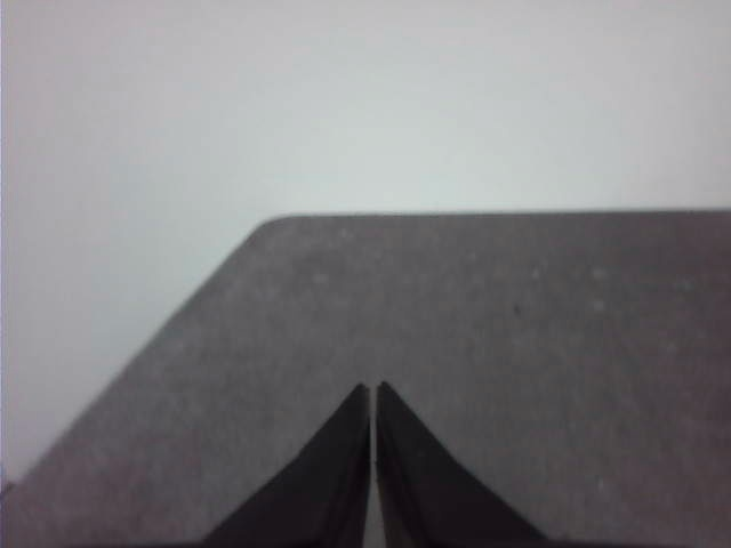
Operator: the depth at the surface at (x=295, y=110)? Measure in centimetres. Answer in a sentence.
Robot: The camera is separated from the surface at (x=295, y=110) by 70 cm.
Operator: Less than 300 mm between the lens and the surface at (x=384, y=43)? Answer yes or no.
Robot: no
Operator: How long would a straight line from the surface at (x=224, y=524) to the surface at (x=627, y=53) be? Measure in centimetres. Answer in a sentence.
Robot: The surface at (x=224, y=524) and the surface at (x=627, y=53) sit about 72 cm from each other.
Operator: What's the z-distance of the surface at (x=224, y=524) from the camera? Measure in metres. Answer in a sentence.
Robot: Along the camera's viewing axis, the surface at (x=224, y=524) is 0.07 m out.
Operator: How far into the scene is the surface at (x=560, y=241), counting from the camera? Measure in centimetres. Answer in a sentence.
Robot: The range from the camera to the surface at (x=560, y=241) is 63 cm.
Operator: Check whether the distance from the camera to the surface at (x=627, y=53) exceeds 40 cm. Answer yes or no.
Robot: yes
